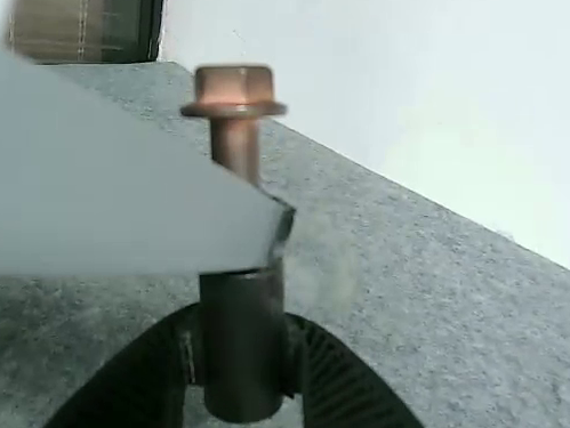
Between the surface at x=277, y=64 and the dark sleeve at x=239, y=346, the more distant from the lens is the surface at x=277, y=64.
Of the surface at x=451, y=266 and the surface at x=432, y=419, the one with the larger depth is the surface at x=451, y=266.
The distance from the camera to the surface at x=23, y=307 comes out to 0.267 metres.
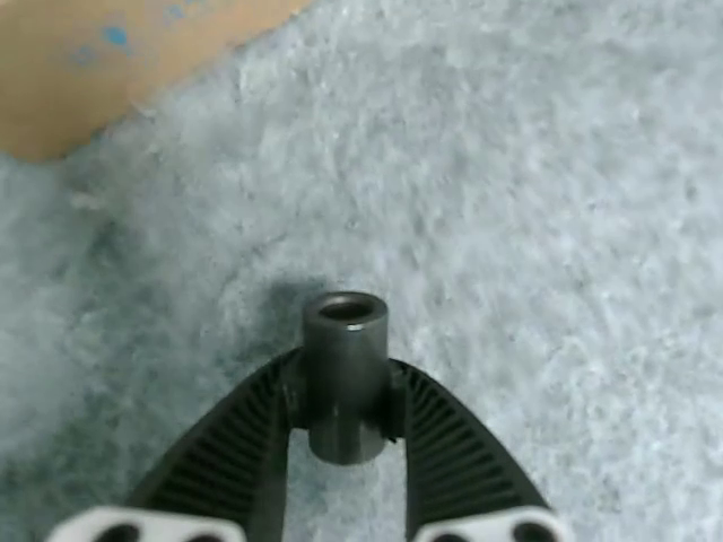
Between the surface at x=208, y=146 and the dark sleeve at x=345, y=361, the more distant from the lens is the surface at x=208, y=146.
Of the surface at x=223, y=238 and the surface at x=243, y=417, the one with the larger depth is the surface at x=223, y=238.
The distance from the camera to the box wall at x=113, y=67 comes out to 0.129 metres.
